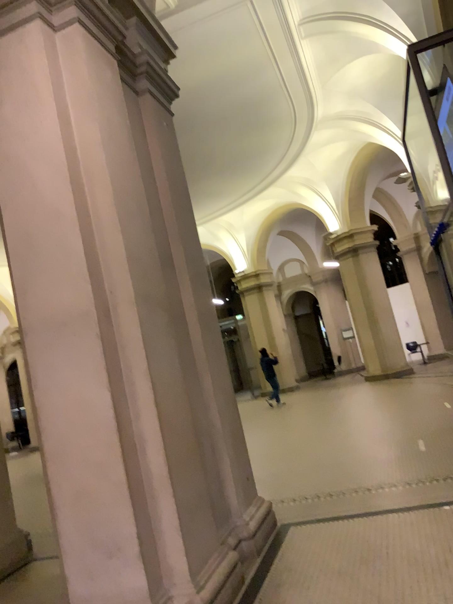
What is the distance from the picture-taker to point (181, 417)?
3361 mm

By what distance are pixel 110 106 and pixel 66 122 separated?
432 mm

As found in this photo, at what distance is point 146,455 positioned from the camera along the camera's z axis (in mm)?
3004

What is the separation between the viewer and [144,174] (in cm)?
385

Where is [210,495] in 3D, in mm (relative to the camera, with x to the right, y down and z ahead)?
(-109, 1410, 3551)

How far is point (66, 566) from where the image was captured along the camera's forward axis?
2973mm

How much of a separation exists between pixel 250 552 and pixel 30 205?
2810mm

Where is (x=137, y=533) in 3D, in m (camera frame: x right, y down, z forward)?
(-0.52, 1.40, 2.96)

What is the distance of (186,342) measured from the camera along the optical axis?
3.92m

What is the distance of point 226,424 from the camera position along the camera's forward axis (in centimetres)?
427

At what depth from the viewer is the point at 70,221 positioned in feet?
10.3

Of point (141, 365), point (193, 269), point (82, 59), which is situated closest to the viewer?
point (141, 365)

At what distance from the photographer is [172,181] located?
4426 millimetres

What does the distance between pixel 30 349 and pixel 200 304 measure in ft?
5.08

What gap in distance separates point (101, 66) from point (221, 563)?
3.42m

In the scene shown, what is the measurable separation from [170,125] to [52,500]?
3.37m

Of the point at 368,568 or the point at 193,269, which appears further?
the point at 193,269

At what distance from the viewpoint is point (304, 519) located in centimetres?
439

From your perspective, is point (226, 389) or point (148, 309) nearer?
point (148, 309)

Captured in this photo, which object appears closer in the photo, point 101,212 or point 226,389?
point 101,212

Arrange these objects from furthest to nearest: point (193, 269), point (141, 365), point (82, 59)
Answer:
point (193, 269) → point (82, 59) → point (141, 365)

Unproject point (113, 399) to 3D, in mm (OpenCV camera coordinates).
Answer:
(-667, 615, 2998)

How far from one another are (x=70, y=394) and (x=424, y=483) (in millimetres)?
3435
